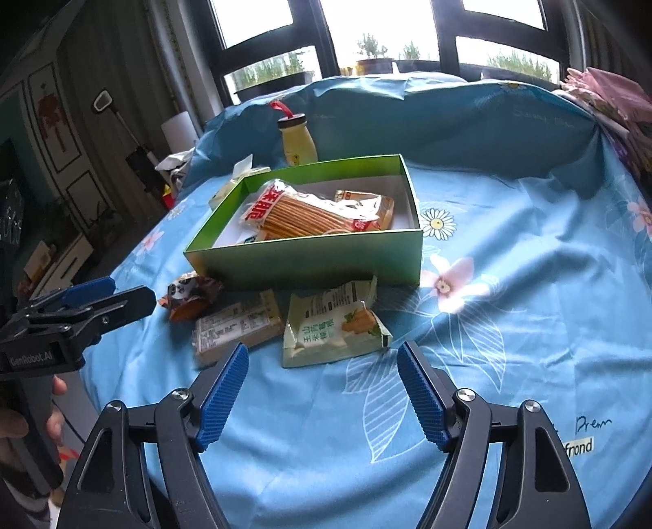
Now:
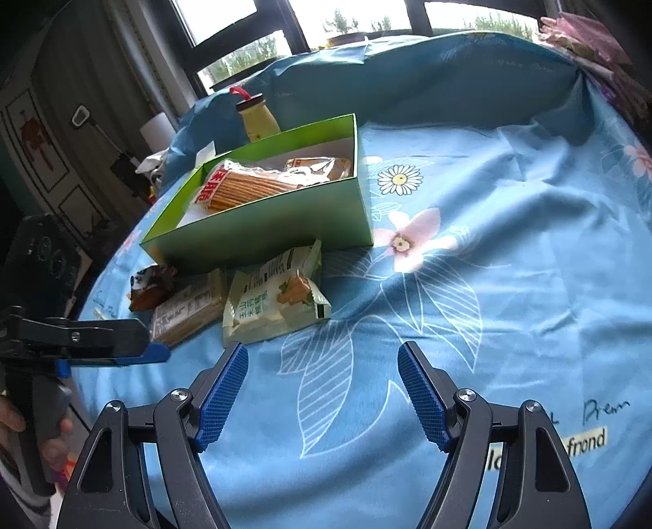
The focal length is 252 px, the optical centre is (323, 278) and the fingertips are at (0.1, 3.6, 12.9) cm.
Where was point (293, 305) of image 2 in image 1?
[358, 334]
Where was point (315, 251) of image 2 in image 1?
[373, 287]
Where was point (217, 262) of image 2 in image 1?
[265, 281]
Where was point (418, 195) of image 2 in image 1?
[454, 242]
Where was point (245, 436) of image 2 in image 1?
[311, 448]
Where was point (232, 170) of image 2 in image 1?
[286, 193]
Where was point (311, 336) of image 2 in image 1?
[374, 362]
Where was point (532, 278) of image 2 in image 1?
[542, 322]
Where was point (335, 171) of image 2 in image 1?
[382, 209]
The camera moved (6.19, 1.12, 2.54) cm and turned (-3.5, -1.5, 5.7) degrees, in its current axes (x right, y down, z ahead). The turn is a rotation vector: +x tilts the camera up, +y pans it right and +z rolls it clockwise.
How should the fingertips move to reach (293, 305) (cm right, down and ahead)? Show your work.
Match in image 1: (358, 334)
Lens distortion: small
With the camera's turn undone = (358, 334) rotated by (3.5, 1.5, -5.7) degrees = (369, 314)
Disparity in x = 369 - 293 = 76 px
Pixels from centre = 369 - 323 = 46 px
Depth = (focal length * move right - pixels from centre * move ahead) / disparity = (252 * 6.19 - 46 * 2.54) / 76 = (1559.88 - 116.84) / 76 = 1443.04 / 76 = 19.0 cm
Right of the camera = (x - centre x) * depth / focal length = (293 - 323) * 19.0 / 252 = -2.3 cm
Down from the camera = (y - centre y) * depth / focal length = (305 - 278) * 19.0 / 252 = 2.0 cm
From the fingertips = (right, down, depth) - fingertips = (-2.3, 2.0, 19.0) - (0.1, 3.6, 12.9) = (-2.4, -1.6, 6.1) cm
Between the fingers? no
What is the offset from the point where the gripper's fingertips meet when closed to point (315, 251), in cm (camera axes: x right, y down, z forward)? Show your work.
Match in image 1: (373, 287)
Lens distortion: small
With the camera's turn undone = (373, 287) rotated by (3.5, 1.5, -5.7) degrees = (380, 266)
Disparity in x = 380 - 315 = 65 px
Pixels from centre = 380 - 323 = 57 px
Depth = (focal length * move right - pixels from centre * move ahead) / disparity = (252 * 6.19 - 57 * 2.54) / 65 = (1559.88 - 144.78) / 65 = 1415.1 / 65 = 21.8 cm
Right of the camera = (x - centre x) * depth / focal length = (315 - 323) * 21.8 / 252 = -0.7 cm
Down from the camera = (y - centre y) * depth / focal length = (251 - 278) * 21.8 / 252 = -2.3 cm
From the fingertips = (right, down, depth) - fingertips = (-0.7, -2.3, 21.8) - (0.1, 3.6, 12.9) = (-0.8, -5.9, 8.9) cm
Between the fingers? no
